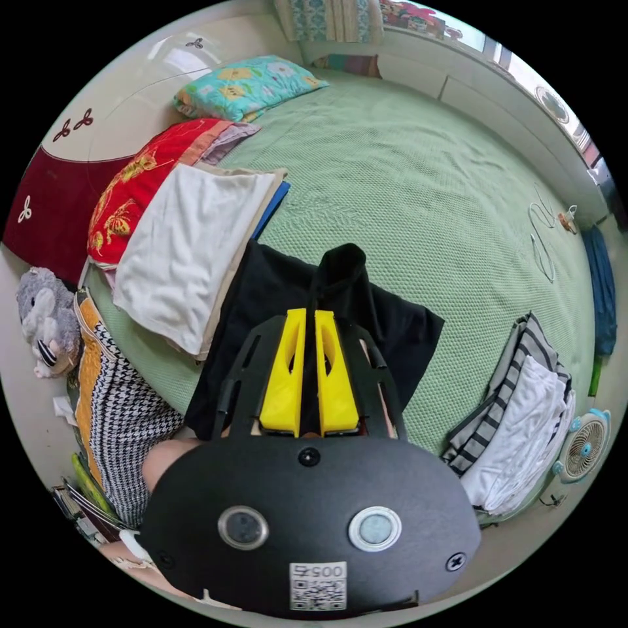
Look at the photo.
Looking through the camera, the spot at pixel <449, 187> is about 269 millimeters away.
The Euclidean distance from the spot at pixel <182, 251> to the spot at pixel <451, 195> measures 509 millimeters.
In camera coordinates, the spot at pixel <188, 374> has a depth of 276 millimeters.
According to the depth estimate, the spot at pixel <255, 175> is 232 millimeters from the camera.
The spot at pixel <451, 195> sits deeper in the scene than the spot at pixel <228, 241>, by 39 millimeters.
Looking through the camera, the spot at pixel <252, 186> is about 232 millimeters away.
